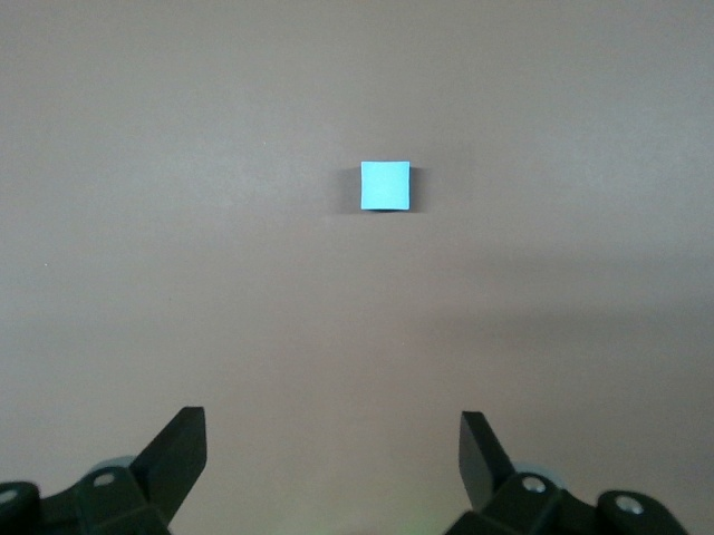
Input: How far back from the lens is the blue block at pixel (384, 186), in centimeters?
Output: approximately 54.3 centimeters
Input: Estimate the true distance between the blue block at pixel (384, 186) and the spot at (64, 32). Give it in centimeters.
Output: approximately 50.7 centimeters
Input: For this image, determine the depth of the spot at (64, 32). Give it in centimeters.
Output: approximately 60.5 centimeters
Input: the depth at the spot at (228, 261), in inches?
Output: approximately 25.0 inches
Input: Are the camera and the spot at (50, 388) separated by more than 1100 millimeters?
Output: no
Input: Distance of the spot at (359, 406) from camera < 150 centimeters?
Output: yes
